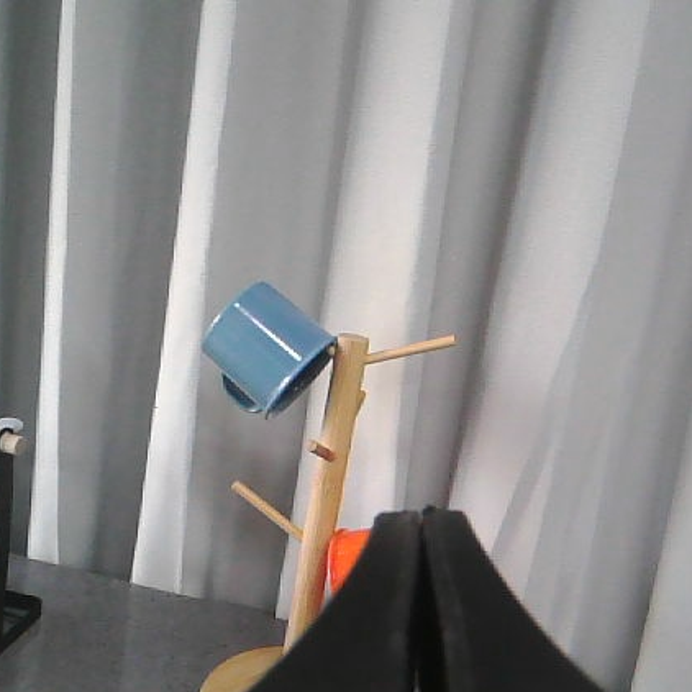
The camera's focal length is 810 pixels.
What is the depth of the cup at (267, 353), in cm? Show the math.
True size ≈ 7.3 cm
Opposite edges: (223, 312), (304, 387)
Size in pixels = √((304 − 223)² + (387 − 312)²) = 110 px
Distance = focal length × true size / size in pixels = 810 × 7.3 / 110 = 53.8 cm
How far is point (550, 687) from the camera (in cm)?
7.0
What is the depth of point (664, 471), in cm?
66.3
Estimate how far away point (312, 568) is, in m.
0.57
